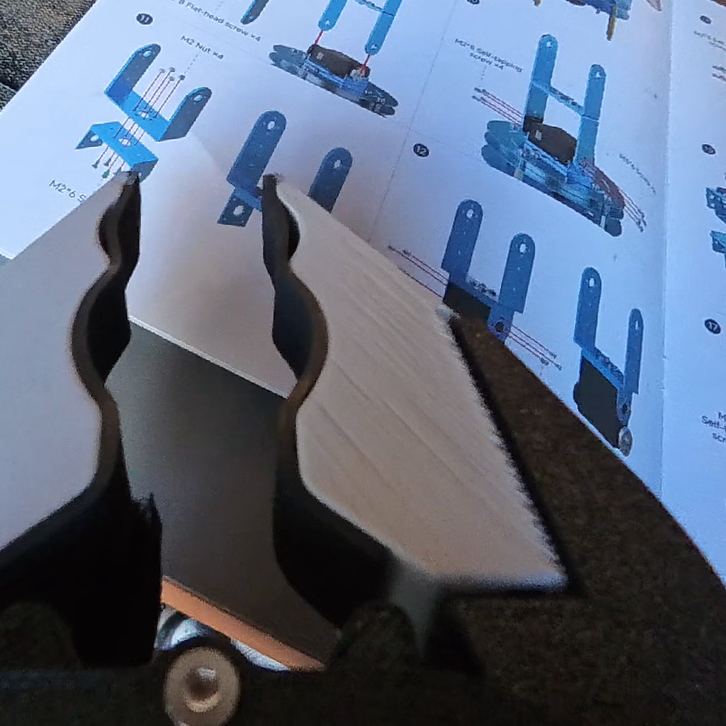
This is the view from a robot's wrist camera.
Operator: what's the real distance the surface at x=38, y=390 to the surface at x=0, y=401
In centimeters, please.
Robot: 0.5 cm.
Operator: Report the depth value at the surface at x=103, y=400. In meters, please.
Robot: 0.079 m.
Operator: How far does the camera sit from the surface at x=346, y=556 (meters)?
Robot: 0.075 m.
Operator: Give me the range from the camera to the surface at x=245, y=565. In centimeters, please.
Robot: 15.6 cm.
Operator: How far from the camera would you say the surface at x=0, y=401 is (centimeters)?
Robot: 7.6 cm.
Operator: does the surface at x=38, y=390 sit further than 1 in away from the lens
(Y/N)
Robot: Y.
